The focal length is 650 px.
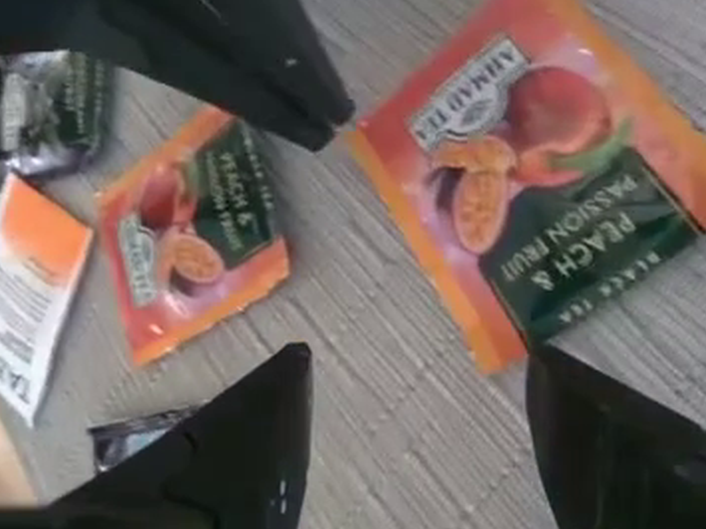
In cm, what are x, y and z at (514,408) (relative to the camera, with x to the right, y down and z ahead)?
(3.5, 3.1, 14.0)

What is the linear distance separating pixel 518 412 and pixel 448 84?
7.9cm

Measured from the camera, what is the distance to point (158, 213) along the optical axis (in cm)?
20.9

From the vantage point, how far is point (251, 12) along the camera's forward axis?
0.124m

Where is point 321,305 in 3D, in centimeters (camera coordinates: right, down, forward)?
(-0.8, 1.1, 17.3)

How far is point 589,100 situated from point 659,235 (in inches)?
1.29

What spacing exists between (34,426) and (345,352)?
0.470 ft

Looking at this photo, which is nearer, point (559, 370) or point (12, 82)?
point (559, 370)

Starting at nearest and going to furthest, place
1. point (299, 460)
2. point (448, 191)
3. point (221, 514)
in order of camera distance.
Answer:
point (221, 514), point (299, 460), point (448, 191)

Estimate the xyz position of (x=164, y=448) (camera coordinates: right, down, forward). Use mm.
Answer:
(-20, 19, 68)

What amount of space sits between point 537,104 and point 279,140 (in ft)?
0.256

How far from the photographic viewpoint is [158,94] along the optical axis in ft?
0.731

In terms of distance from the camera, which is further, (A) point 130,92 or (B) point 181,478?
(A) point 130,92

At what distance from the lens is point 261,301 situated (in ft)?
0.606

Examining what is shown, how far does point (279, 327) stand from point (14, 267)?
0.447 feet

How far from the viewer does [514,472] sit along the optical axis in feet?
0.455

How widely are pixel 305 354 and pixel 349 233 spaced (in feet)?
0.250

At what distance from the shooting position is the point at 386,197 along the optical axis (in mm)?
164

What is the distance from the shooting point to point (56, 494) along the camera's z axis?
0.230m

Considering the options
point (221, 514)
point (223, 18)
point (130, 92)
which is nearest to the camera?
point (221, 514)

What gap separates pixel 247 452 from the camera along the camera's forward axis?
6.7 cm

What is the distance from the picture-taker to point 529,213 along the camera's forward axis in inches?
5.52

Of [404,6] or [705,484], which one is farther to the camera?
[404,6]
